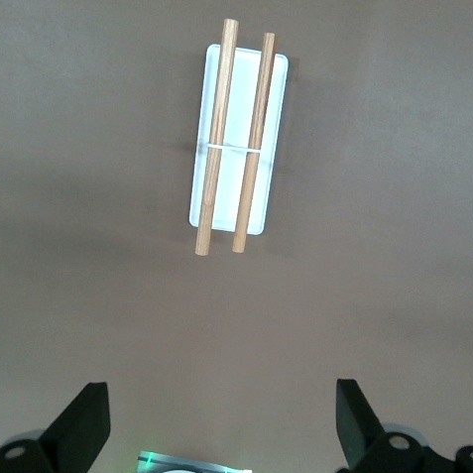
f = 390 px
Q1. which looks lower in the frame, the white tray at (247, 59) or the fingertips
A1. The fingertips.

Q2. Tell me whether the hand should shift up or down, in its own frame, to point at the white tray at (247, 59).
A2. Up.

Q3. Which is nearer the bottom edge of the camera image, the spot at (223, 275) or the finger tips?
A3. The finger tips.

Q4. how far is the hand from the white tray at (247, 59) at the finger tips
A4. 0.443 m.

